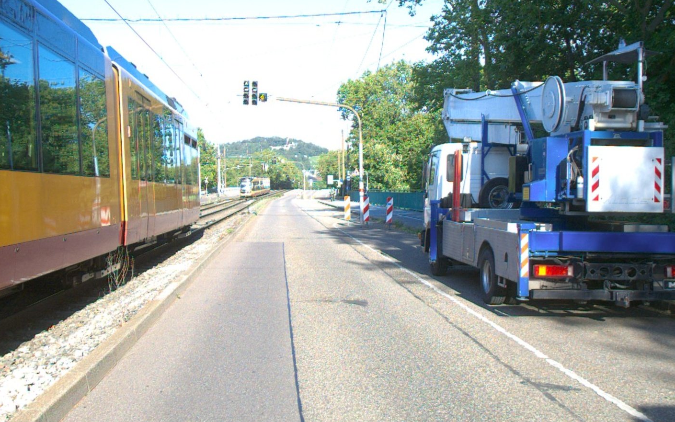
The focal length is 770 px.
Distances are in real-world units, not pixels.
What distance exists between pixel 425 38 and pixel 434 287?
24.2 meters

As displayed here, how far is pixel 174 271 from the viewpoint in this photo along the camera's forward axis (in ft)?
45.1

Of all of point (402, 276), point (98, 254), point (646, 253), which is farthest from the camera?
point (402, 276)

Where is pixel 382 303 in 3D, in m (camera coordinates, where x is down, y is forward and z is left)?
(1.21, 10.63, -0.61)

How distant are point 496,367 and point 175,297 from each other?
523 centimetres

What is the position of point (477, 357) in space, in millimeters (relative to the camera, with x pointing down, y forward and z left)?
(1300, 7344, -1305)

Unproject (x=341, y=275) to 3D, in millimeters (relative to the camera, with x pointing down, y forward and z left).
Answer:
(1112, 14070, -70)

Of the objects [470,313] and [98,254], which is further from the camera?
[98,254]

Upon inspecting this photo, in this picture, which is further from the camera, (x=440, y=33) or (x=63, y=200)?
(x=440, y=33)

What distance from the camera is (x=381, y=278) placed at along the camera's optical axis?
45.0 ft

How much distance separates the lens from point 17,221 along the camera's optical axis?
7.10m

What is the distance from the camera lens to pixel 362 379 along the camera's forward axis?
6.40 m

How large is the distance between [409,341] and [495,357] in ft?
3.45

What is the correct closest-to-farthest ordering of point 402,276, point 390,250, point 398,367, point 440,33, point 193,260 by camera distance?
point 398,367, point 402,276, point 193,260, point 390,250, point 440,33

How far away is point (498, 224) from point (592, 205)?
1698 millimetres

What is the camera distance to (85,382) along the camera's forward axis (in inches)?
228

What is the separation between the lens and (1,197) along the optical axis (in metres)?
6.65

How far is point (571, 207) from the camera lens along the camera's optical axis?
33.4 ft

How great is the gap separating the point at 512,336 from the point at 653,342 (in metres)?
1.44

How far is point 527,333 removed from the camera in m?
8.67

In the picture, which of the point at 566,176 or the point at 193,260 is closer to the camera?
the point at 566,176

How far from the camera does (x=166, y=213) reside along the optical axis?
16450mm

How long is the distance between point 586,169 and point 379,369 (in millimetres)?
4027
